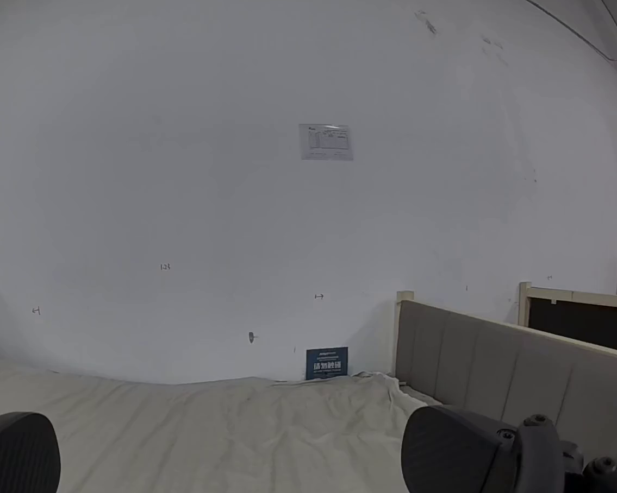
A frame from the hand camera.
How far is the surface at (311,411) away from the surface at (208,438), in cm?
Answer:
Straight-line distance, the surface at (311,411) to the surface at (208,438): 33.2 centimeters.
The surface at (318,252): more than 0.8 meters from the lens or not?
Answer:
yes
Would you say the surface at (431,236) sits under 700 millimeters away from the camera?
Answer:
no
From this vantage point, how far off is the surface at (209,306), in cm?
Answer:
The surface at (209,306) is at a depth of 113.2 centimeters.
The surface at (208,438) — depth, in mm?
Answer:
Seen from the camera, the surface at (208,438) lies at a depth of 667 millimeters.
